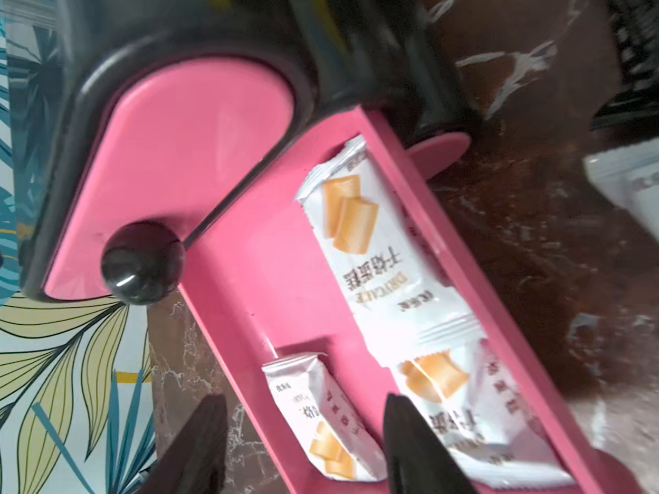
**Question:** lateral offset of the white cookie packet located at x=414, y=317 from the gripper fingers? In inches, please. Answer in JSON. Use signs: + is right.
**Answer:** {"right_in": 1.7}

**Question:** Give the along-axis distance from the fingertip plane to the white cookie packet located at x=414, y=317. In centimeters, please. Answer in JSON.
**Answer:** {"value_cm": 4.7}

